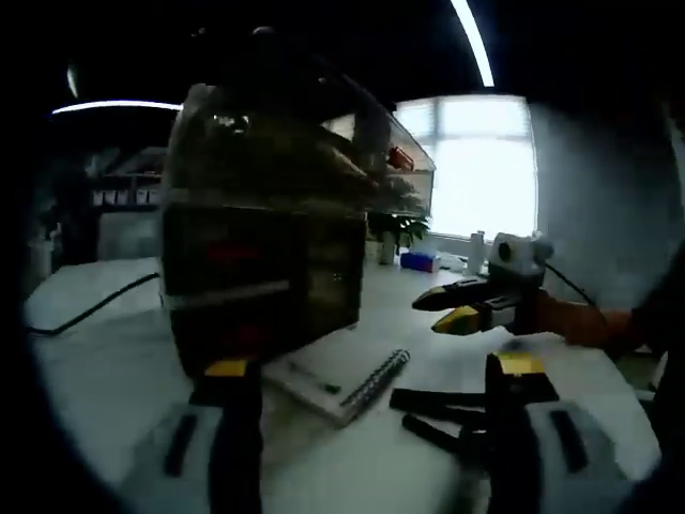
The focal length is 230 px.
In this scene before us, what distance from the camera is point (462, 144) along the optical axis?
2.059m

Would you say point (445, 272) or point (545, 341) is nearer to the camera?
point (545, 341)

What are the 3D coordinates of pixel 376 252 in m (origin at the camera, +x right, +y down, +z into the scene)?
(0.041, -0.042, 0.829)

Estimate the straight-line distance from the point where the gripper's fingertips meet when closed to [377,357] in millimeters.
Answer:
92

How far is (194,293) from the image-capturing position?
4.91 inches

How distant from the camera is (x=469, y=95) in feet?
6.157

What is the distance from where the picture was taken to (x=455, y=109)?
202.4cm

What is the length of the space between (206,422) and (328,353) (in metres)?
0.132

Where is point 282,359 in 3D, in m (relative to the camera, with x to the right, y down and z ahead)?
(-0.075, 0.087, 0.182)

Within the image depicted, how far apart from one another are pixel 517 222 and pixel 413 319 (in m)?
2.147

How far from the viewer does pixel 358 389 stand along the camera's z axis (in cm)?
15.3

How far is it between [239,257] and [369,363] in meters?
0.144

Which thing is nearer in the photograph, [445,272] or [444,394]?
[444,394]

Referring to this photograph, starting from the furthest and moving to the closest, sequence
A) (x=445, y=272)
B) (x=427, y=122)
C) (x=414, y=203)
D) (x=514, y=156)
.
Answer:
(x=427, y=122) > (x=514, y=156) > (x=445, y=272) > (x=414, y=203)

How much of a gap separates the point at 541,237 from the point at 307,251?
0.280 metres

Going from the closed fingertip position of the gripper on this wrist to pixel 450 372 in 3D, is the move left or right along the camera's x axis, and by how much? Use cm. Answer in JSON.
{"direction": "right", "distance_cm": 8.8}

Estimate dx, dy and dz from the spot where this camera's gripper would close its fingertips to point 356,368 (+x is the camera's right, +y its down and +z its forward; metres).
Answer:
(-0.005, 0.041, 0.058)

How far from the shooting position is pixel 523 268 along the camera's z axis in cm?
22.7

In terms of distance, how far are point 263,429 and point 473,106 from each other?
2911 mm

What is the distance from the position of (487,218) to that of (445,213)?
462 mm

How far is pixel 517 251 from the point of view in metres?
0.233

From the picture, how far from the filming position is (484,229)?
2.066 meters

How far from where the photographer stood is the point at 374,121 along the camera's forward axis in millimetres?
105

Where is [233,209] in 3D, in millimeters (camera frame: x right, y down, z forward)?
(-96, -40, 142)

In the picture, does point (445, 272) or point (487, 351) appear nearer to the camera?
point (487, 351)

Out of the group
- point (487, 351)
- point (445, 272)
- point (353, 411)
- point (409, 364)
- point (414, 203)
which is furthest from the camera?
point (445, 272)

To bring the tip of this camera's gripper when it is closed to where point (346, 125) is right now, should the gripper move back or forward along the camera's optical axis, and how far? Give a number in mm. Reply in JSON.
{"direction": "back", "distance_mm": 33}
